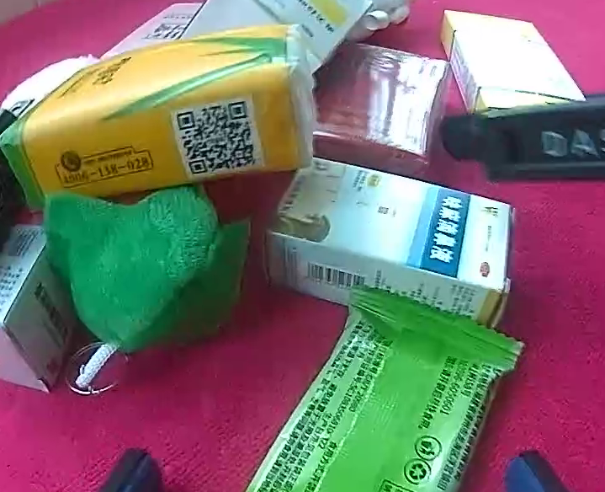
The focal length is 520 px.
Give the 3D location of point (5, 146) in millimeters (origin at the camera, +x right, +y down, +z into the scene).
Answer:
(-71, -26, 109)

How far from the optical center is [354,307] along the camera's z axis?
14.1 cm

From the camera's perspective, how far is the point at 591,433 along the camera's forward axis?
122mm

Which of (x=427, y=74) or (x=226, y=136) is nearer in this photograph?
(x=226, y=136)

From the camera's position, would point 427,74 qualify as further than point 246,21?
Yes

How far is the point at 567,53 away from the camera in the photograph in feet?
0.98

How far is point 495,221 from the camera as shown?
143 millimetres

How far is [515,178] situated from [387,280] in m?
0.04

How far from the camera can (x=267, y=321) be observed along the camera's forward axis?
148mm

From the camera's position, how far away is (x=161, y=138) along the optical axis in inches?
4.24

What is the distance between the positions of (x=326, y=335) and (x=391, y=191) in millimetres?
46

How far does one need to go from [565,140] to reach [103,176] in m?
0.11

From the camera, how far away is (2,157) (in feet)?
0.39

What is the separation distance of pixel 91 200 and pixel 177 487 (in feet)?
0.23

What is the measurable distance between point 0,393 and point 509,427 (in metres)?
0.15

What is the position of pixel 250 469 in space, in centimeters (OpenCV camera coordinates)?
(-1.3, 5.4, 11.8)

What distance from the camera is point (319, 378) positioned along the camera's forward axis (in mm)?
127

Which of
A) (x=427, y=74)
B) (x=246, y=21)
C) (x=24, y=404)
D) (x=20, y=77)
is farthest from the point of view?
(x=20, y=77)

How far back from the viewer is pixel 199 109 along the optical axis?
0.10m

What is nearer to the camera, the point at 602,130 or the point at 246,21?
the point at 602,130

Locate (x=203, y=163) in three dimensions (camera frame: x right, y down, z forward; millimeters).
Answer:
(-22, -18, 111)

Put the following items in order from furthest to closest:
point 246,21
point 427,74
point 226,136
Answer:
point 427,74
point 246,21
point 226,136

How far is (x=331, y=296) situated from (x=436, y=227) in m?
0.04
